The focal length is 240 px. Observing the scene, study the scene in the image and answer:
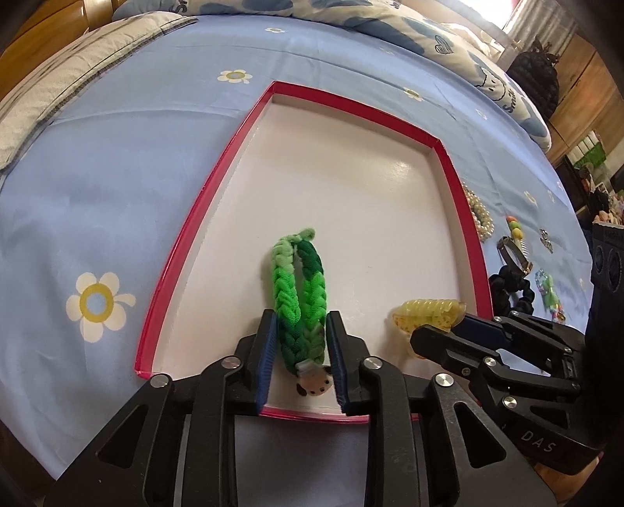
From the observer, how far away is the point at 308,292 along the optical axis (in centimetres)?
13.0

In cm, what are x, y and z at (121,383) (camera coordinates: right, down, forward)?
(-9.7, 6.8, 8.9)

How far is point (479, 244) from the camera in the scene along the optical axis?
16.6 cm

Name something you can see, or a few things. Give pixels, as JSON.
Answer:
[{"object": "green braided bracelet", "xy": [299, 288]}, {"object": "bed", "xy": [97, 164]}]

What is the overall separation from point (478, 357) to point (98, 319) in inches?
8.31

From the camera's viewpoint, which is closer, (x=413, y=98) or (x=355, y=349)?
(x=355, y=349)

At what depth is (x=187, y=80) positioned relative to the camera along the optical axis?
227 millimetres

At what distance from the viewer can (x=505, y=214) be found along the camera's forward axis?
0.851 feet

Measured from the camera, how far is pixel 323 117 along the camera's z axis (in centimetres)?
23.5

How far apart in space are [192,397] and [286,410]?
2.25 inches

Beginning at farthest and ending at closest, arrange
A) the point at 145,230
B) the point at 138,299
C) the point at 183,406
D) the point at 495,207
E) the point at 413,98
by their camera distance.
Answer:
the point at 413,98, the point at 495,207, the point at 145,230, the point at 138,299, the point at 183,406

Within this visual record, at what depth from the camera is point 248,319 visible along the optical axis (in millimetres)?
128

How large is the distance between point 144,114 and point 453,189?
1.121ft

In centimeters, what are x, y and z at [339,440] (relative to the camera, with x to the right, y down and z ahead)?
(2.1, 10.1, 10.3)

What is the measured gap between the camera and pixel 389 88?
0.33 metres

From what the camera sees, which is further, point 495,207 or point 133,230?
point 495,207

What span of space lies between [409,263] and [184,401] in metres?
0.17

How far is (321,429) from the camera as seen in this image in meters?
0.10
